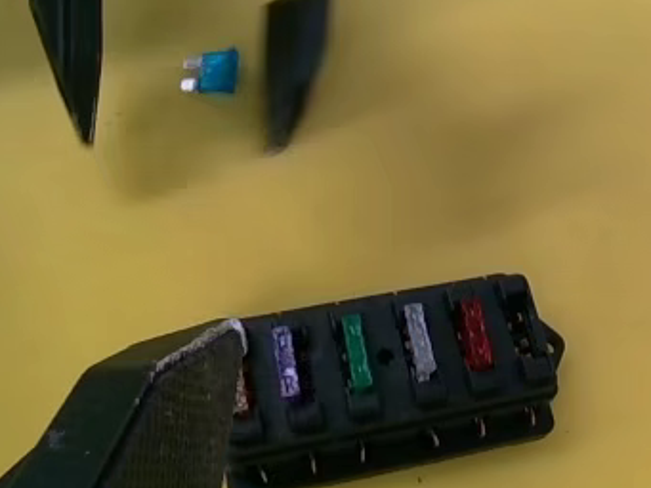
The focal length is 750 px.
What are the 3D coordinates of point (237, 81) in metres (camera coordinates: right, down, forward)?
(-0.029, -0.056, 0.271)

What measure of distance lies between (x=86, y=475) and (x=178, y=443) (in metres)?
0.02

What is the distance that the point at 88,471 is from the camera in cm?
6.6

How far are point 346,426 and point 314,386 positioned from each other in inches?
0.52

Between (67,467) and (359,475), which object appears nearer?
(67,467)

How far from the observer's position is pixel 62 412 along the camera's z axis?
0.07 metres

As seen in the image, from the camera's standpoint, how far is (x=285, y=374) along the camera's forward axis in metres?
0.19

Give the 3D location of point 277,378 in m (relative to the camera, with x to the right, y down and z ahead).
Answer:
(-0.011, 0.034, 0.194)

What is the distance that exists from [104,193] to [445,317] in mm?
118

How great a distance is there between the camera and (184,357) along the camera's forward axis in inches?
3.41

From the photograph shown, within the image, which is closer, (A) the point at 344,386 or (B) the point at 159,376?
(B) the point at 159,376

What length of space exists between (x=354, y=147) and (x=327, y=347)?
88mm

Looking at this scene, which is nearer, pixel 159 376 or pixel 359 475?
pixel 159 376

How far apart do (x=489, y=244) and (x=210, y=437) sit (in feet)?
0.56

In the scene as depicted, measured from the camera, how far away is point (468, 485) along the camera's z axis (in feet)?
0.70

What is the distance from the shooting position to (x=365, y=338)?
19.7 cm

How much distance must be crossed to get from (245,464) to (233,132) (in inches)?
4.60

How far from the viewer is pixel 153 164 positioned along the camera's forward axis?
0.26 metres

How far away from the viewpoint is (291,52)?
248 mm

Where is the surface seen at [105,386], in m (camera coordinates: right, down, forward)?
(-0.021, 0.014, 0.076)

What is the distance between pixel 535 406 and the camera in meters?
0.20
